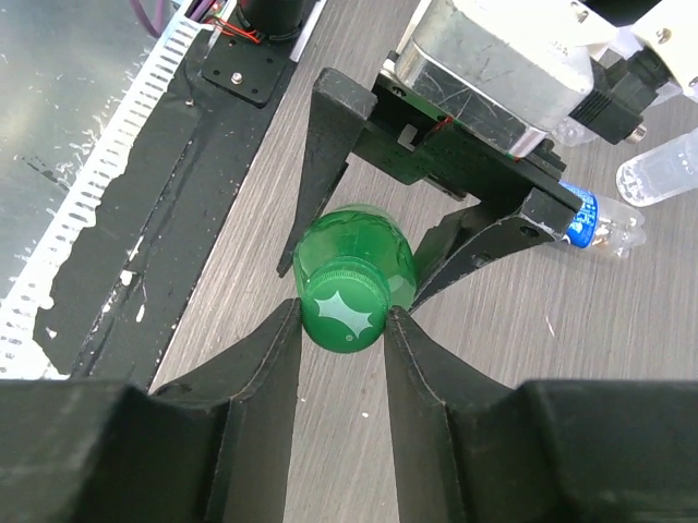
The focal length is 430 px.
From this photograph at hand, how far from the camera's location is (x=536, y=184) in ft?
0.513

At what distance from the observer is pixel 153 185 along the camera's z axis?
385 mm

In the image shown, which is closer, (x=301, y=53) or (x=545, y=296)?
(x=301, y=53)

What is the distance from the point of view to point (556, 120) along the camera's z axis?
0.101m

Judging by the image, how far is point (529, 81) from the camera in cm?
9.6

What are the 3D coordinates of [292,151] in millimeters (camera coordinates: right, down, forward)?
(-59, -111, 433)

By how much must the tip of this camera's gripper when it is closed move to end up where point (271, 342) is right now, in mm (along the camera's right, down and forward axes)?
(-17, 2, -45)

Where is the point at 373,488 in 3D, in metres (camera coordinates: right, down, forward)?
(0.021, 0.211, 0.394)

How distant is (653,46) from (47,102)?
44.5 cm

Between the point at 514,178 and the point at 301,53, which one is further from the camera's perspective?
the point at 301,53

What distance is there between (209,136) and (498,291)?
34.4 cm

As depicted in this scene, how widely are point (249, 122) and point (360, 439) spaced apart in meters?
0.326

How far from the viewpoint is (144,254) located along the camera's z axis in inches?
14.72

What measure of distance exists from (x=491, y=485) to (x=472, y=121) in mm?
89

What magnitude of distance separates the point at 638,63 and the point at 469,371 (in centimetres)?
8.2

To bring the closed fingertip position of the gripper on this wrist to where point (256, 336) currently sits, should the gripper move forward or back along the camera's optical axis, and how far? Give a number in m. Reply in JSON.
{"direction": "back", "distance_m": 0.041}

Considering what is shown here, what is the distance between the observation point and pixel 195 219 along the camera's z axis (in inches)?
15.46

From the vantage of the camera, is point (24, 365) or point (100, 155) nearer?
point (24, 365)

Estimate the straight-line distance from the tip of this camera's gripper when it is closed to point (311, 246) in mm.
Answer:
51

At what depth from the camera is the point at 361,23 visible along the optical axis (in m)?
0.489

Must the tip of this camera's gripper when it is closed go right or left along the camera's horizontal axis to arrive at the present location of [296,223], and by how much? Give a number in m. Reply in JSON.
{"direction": "left", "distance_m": 0.024}

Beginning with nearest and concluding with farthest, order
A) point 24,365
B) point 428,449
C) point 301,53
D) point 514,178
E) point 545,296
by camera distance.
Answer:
1. point 428,449
2. point 514,178
3. point 24,365
4. point 301,53
5. point 545,296

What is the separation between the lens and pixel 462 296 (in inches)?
18.09

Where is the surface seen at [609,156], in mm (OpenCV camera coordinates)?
(344, -140, 564)

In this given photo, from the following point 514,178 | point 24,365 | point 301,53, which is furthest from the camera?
point 301,53

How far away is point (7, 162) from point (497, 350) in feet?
1.618

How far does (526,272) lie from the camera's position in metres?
0.490
